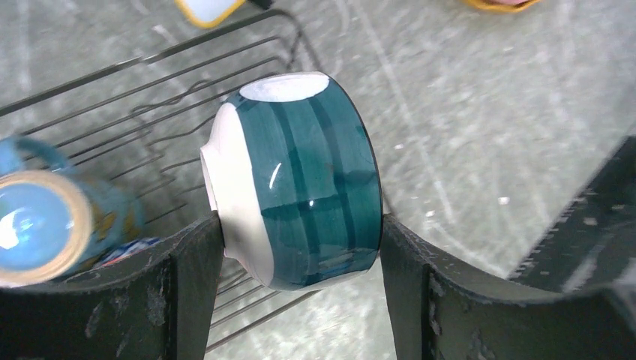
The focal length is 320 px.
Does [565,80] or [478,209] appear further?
[565,80]

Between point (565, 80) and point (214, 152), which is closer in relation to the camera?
point (214, 152)

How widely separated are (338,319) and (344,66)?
1.046ft

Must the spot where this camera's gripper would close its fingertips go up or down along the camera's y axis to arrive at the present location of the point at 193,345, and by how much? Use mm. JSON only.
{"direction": "down", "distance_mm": 37}

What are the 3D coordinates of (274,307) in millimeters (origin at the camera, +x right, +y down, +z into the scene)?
(-51, 147, 381)

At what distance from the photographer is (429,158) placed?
425mm

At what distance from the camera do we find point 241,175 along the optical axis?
0.126 meters

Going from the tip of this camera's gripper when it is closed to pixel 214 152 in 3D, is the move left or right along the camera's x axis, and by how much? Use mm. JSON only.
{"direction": "left", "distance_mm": 38}

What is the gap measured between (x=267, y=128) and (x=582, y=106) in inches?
20.95

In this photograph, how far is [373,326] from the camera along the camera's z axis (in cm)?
39.2

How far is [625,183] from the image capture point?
0.449 m

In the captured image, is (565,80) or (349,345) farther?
(565,80)

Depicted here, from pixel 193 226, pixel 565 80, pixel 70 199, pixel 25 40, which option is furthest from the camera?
pixel 565 80

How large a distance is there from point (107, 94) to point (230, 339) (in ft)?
1.062

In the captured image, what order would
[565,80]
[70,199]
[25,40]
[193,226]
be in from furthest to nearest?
[565,80] → [25,40] → [70,199] → [193,226]

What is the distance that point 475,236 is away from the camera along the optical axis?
1.380ft

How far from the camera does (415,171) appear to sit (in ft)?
1.380

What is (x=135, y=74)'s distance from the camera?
391mm

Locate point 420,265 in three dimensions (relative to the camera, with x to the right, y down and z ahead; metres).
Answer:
(0.029, 0.023, 0.091)

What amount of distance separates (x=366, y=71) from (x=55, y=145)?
38.6cm

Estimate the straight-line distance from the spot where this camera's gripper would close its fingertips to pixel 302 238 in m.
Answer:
0.026

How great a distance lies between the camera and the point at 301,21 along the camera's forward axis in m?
0.425

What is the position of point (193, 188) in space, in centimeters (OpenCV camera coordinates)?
(-14.6, 0.8, 38.4)

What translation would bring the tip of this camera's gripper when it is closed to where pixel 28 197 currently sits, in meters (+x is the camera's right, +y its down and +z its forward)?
(-0.206, -0.006, 0.086)

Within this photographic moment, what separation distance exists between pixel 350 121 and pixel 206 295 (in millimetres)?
86

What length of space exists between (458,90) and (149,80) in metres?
0.401

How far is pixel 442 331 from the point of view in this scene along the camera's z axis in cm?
7.5
